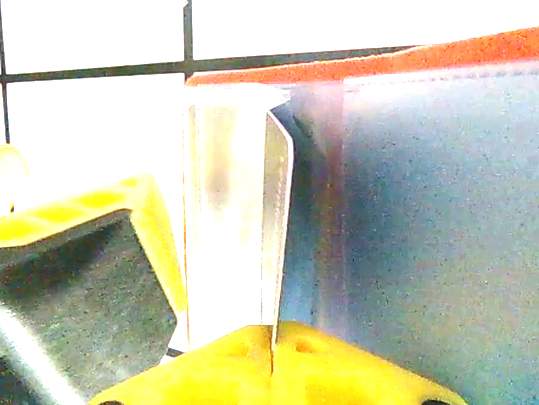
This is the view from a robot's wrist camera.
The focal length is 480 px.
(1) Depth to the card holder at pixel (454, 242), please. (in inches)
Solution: approximately 4 inches
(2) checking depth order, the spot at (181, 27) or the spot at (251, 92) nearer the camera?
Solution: the spot at (251, 92)
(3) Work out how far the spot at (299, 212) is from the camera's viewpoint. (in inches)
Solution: approximately 5 inches
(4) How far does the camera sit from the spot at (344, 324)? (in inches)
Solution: approximately 5 inches
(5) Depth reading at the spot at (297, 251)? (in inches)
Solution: approximately 5 inches
